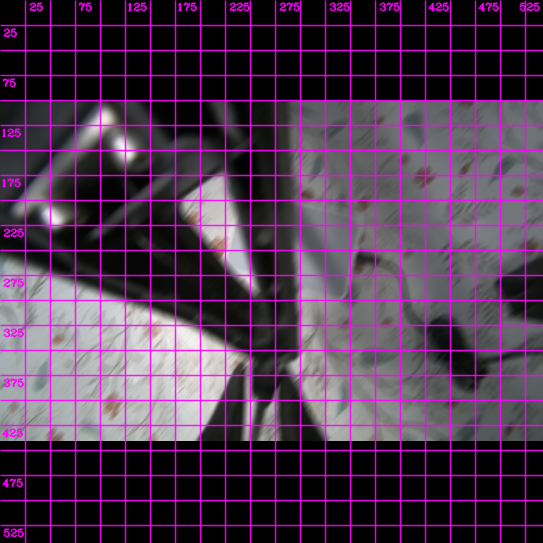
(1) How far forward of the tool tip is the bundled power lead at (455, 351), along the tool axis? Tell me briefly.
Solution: Roughly 5 cm ahead of the tips.
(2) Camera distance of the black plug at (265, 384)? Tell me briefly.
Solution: It's about 8 cm away.
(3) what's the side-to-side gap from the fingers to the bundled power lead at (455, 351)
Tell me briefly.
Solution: For the bundled power lead at (455, 351): 16 cm to the right.
